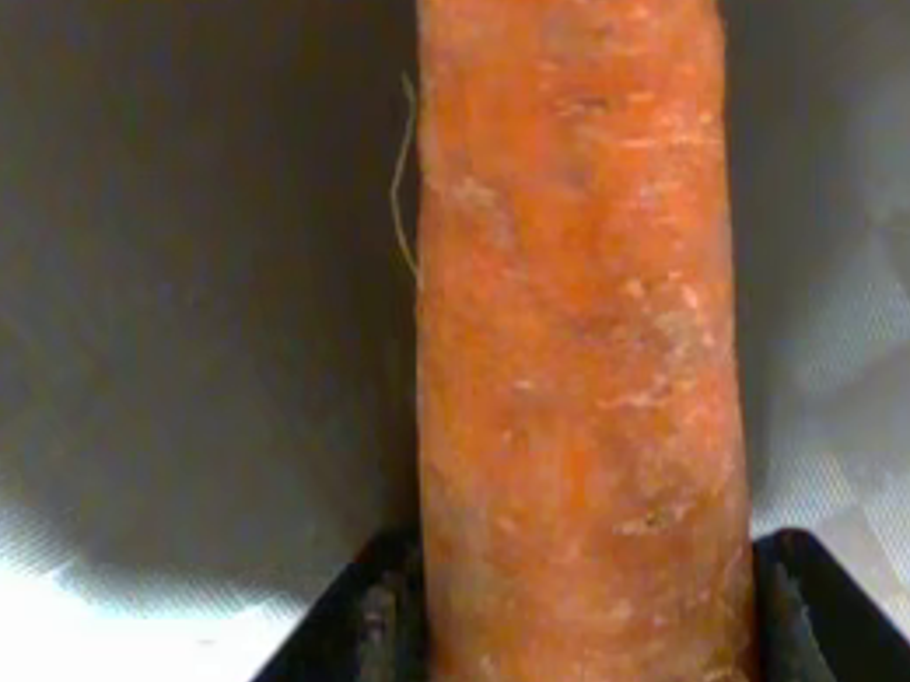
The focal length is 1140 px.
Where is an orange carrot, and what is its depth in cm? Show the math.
Pixel: (579, 389)
Edge pixels: (424, 193), (724, 178)
Span in the image = sqrt((724 - 424)**2 + (193 - 178)**2) = 300 px
Actual span ~ 2.0 cm
Distance from the camera = focal length * actual span / span in the image = 1140 * 2.0 / 300 = 7.6 cm
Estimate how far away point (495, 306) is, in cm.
7.4
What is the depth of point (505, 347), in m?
0.074
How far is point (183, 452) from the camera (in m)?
0.088
